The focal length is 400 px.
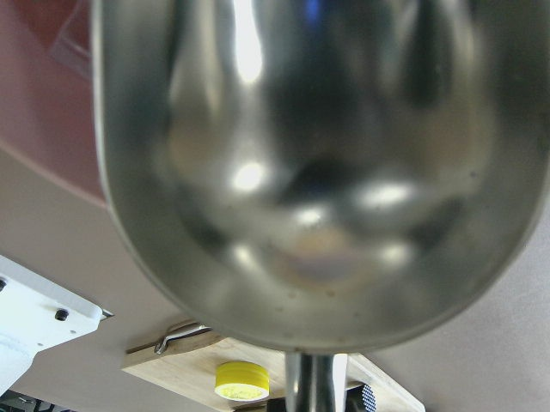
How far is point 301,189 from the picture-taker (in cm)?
11.6

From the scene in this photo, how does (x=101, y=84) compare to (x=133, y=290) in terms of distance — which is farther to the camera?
(x=133, y=290)

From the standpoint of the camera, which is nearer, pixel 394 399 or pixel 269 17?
pixel 269 17

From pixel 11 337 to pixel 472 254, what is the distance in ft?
1.510

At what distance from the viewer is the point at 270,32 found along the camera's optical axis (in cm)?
11.0

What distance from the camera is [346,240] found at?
0.113 m

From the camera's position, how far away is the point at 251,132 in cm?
11.4

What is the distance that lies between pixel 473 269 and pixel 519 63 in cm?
5.7

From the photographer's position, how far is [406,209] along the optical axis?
4.44 inches

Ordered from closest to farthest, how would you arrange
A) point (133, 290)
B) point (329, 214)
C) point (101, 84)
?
point (101, 84) → point (329, 214) → point (133, 290)

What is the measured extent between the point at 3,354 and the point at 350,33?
1.536 ft

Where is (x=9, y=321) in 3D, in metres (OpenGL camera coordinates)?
(-0.255, -0.112, -0.380)

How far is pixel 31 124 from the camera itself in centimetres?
16.5

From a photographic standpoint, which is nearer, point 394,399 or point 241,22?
point 241,22

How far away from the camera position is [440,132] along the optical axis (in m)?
0.113

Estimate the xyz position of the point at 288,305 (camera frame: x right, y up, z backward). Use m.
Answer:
(0.003, -0.025, -0.098)

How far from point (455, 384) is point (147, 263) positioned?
51.8cm

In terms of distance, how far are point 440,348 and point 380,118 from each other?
38.2 cm

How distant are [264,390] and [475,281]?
366 millimetres

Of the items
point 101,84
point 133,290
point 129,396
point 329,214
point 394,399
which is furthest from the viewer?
point 129,396

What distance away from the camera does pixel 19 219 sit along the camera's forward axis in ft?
0.955

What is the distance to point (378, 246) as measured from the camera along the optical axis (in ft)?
0.370

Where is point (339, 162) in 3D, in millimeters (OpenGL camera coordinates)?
(18, 12, -117)
